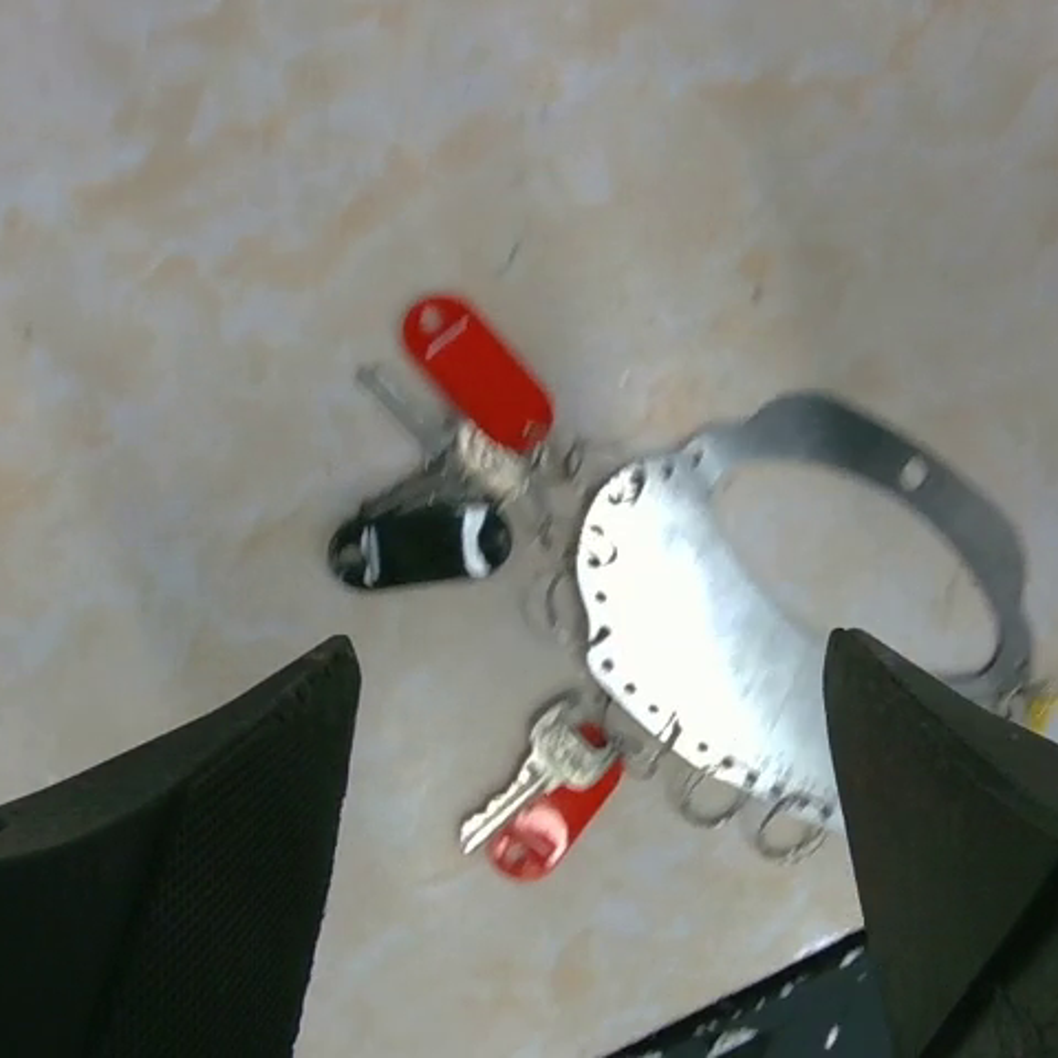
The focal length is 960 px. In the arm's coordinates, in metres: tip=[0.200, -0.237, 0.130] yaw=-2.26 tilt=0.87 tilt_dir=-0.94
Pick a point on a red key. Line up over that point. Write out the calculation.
Red key: at (461, 353)
Spot straight below the gripper: (476, 586)
Gap right in the picture: about -0.004 m
Gap up in the picture: about 0.063 m
Picture right, in the arm's axes = (cos(yaw), sin(yaw)) = (cos(-2.26), sin(-2.26)) = (-0.636, -0.772)
Picture up, in the arm's axes = (-sin(yaw), cos(yaw)) = (0.772, -0.636)
Move = gap right * picture right + gap up * picture up = -0.004 * (-0.636, -0.772) + 0.063 * (0.772, -0.636) = (0.051, -0.037) m
New position = tip + move = (0.200, -0.237) + (0.051, -0.037) = (0.251, -0.274) m
Length of the move = sqrt(0.051^2 + (-0.037)^2) = 0.063 m
Lined up before the move (within 0.02 m)? 0.063 >= 0.02, so no
